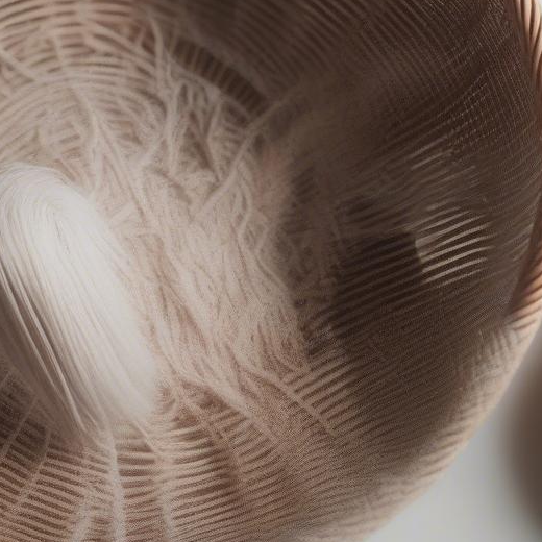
what is distance between the white fiber bundle at pixel column 60, row 299 and the basket rim at pixel column 533, row 263
Tell me briefly.
Around 230 millimetres.
What's the camera depth reading for the white fiber bundle at pixel column 60, row 299? Tell me briefly.
Looks like 792 millimetres.
